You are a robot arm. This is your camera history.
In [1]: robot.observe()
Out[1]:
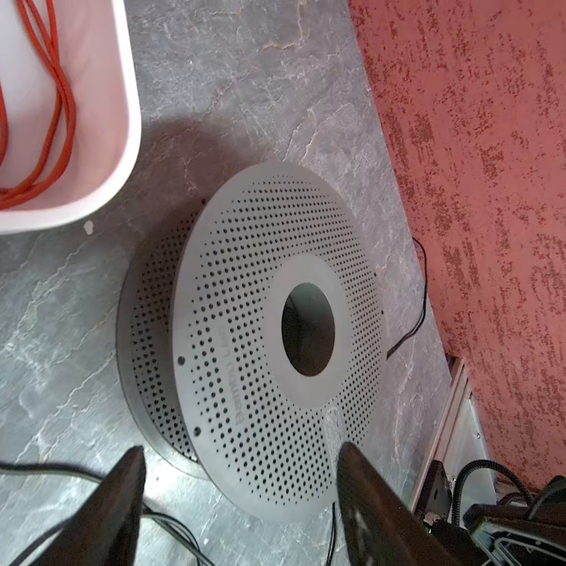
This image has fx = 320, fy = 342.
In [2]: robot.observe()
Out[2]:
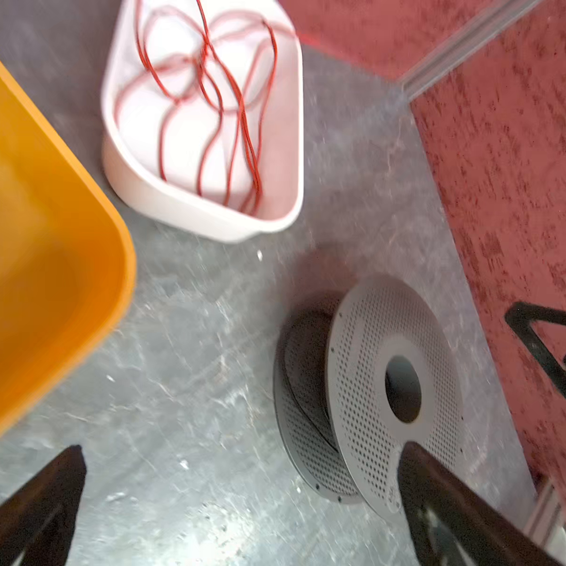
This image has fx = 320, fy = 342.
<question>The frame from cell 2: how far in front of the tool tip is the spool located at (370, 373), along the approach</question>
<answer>The approach depth from the fingertips to the spool located at (370, 373) is about 142 mm.</answer>
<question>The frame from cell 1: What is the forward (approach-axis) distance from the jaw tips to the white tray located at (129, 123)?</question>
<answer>Looking down the gripper's axis, the fingertips are behind the white tray located at (129, 123) by 85 mm.</answer>
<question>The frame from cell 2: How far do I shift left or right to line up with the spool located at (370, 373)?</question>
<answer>In the left-right direction, the spool located at (370, 373) is displaced from the claw by 110 mm to the right.</answer>
